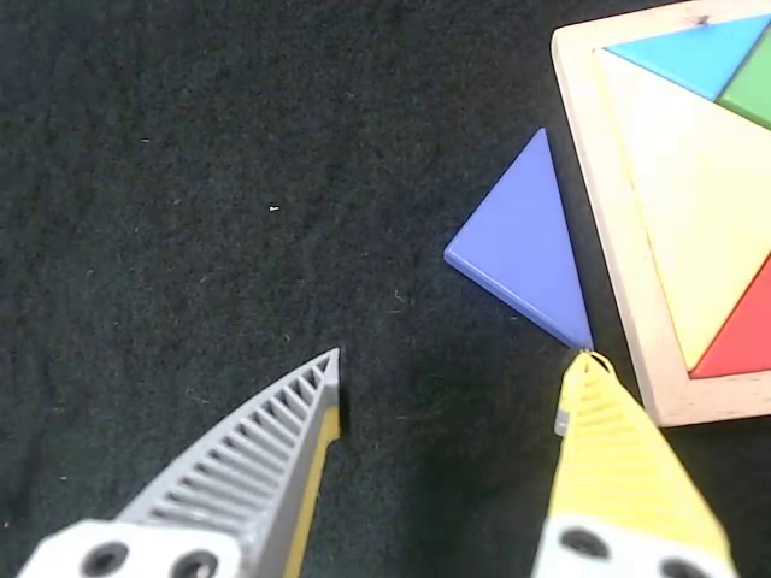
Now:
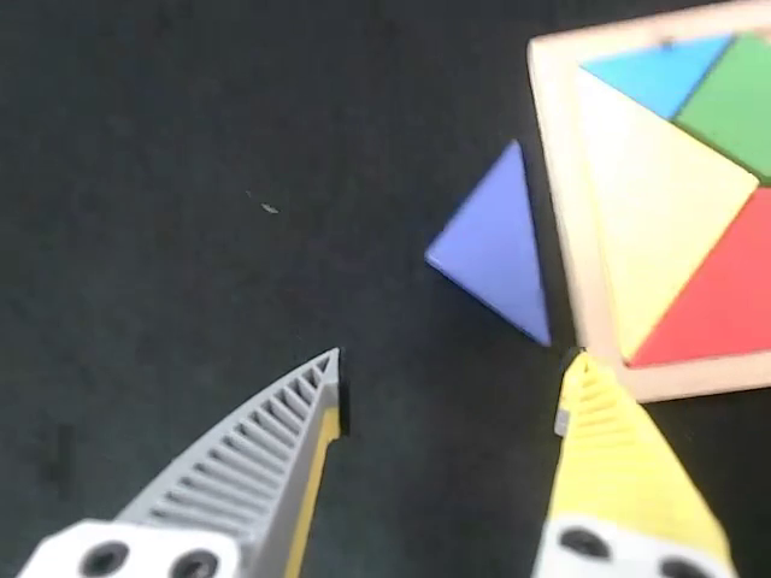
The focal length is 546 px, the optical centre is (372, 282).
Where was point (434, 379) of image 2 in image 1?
[455, 396]
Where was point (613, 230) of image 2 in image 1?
[660, 219]
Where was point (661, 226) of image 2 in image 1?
[717, 213]
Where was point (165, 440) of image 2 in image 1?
[139, 468]
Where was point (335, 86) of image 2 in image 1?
[344, 83]
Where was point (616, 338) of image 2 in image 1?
[673, 342]
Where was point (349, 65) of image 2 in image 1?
[360, 62]
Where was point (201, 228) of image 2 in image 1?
[196, 230]
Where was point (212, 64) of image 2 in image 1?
[218, 67]
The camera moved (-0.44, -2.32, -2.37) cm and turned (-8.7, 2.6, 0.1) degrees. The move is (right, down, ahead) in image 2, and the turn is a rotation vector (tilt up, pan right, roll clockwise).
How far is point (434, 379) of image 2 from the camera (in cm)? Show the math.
Match in image 1: (455, 396)
Lens distortion: small
Without the rotation = (455, 396) rotated by (8.7, -2.6, -0.1) degrees = (429, 311)
Shift in y = 311 - 379 = -68 px
Pixels from centre = 311 - 282 = 29 px
Depth = (focal length · move down - pixels from centre · move ahead) / shift = (546 · (-2.32) - 29 · (-2.37)) / (-68) = (-1266.72 - (-68.73)) / (-68) = -1197.99 / (-68) = 17.6 cm
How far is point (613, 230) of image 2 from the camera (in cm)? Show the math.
Match in image 1: (660, 219)
Lens distortion: small
Without the rotation = (660, 219) rotated by (8.7, -2.6, -0.1) degrees = (637, 135)
Shift in y = 135 - 230 = -95 px
Pixels from centre = 135 - 282 = -147 px
Depth = (focal length · move down - pixels from centre · move ahead) / shift = (546 · (-2.32) - (-147) · (-2.37)) / (-95) = (-1266.72 - 348.39) / (-95) = -1615.11 / (-95) = 17.0 cm
